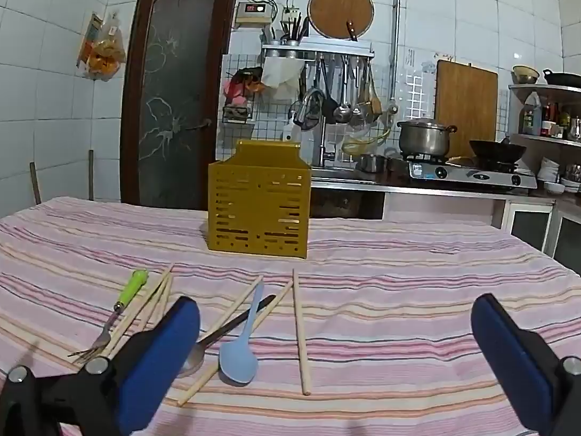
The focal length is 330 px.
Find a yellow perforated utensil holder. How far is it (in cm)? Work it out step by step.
Pixel: (259, 188)
Edge pixels: (208, 194), (309, 200)
Apparent span = √((309 - 208)² + (200 - 194)²) = 101 px
Real span ≈ 14.9 cm
Distance from the camera = focal length × real span / apparent span = 330 × 14.9 / 101 = 48.7 cm
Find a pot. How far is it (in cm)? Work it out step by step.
Pixel: (422, 137)
Edge pixels: (426, 155), (427, 117)
Apparent span = √((427 - 426)² + (155 - 117)²) = 38 px
Real span ≈ 16.9 cm
Distance from the camera = focal length × real span / apparent span = 330 × 16.9 / 38 = 146.8 cm
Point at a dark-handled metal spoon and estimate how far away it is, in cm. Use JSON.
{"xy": [215, 337], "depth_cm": 25.6}
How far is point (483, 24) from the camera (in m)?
1.73
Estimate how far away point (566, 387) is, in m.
0.05
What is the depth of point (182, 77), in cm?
162.8
